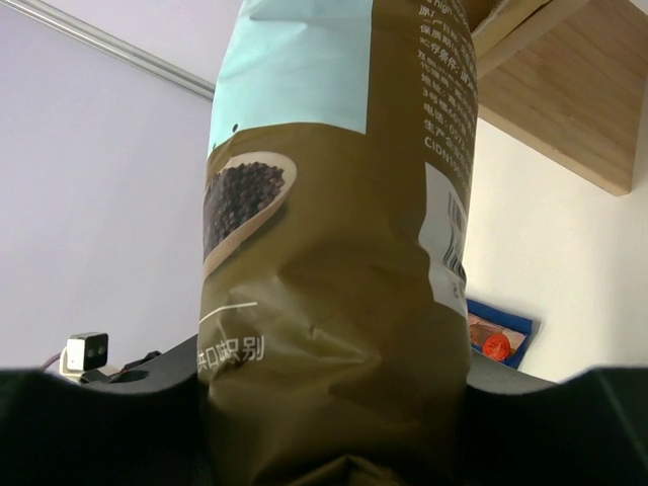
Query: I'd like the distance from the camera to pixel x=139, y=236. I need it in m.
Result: Approx. 0.839 m.
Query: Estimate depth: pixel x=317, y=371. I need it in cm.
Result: Approx. 6.7 cm.
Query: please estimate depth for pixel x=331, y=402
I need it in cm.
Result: Approx. 6.4 cm.
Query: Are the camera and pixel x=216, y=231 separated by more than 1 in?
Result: Yes.
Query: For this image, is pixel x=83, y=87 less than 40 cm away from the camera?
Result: No.
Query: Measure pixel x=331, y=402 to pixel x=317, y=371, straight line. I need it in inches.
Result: Approx. 0.2 in.
